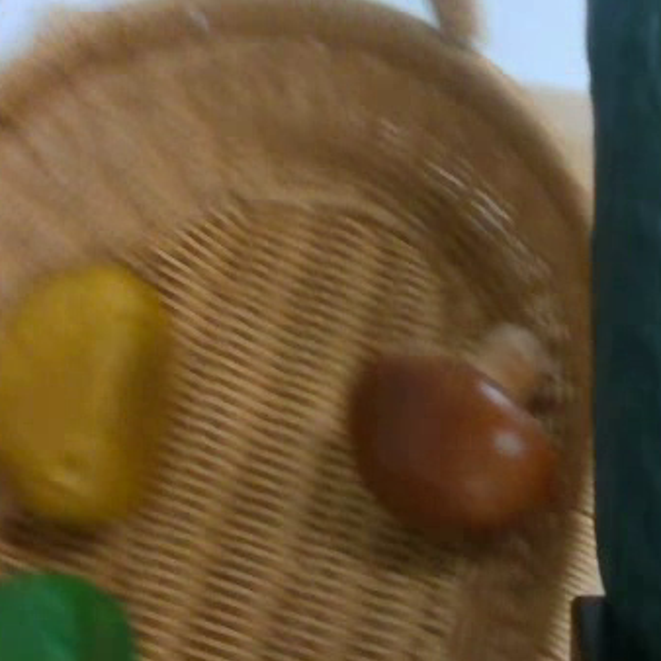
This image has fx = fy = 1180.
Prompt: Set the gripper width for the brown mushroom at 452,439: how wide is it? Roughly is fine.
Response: 6cm.

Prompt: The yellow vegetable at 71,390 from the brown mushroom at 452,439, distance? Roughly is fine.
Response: 13cm.

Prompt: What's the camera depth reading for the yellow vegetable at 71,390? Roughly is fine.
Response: 40cm.

